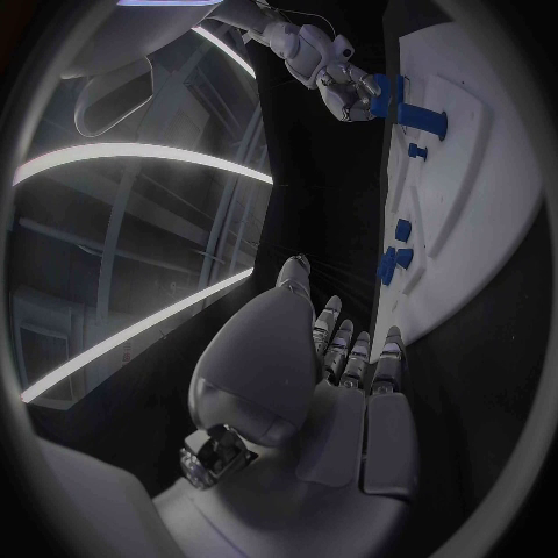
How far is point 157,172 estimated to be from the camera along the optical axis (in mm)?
1516

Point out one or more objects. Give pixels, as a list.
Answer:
- board [477, 209]

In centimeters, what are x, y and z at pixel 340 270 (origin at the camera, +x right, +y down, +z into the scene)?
(43.1, -5.4, 112.0)

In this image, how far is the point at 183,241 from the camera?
6.564ft

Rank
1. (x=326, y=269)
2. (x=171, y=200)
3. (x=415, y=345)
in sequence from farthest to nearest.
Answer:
1. (x=171, y=200)
2. (x=326, y=269)
3. (x=415, y=345)

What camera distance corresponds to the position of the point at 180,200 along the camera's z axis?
6.223 ft

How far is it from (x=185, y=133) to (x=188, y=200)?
932 mm

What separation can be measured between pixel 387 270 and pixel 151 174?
2480 millimetres

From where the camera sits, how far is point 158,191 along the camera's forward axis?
160.5 cm

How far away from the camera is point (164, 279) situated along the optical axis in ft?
6.26

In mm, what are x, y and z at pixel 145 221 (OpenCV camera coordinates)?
(-1683, -575, 1476)

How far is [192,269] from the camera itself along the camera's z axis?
7.304 feet

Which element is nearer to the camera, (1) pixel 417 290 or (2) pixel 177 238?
(1) pixel 417 290

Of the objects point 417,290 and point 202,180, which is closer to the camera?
point 417,290

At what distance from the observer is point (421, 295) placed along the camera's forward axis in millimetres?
105

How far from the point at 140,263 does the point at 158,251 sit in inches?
11.37

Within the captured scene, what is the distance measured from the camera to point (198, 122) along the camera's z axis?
74.36 inches

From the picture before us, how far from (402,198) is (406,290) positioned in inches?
5.72
